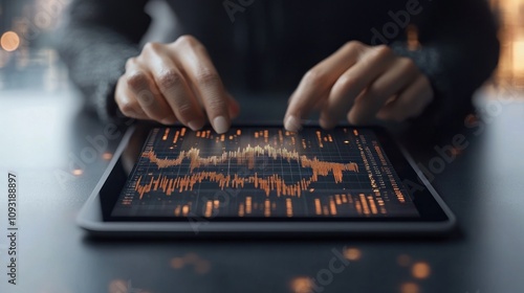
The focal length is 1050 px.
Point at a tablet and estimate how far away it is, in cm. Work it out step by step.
Position in the image: (263, 185)
Edge pixels: (96, 185), (433, 188)
Size in pixels = √((433 - 96)² + (188 - 185)²) = 337 px
Physical size ≈ 24.0 cm
Distance = focal length · physical size / size in pixels = 1050 · 24.0 / 337 = 74.8 cm
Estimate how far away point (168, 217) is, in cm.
70.2
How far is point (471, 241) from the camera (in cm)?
69.6
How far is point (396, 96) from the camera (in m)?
0.937
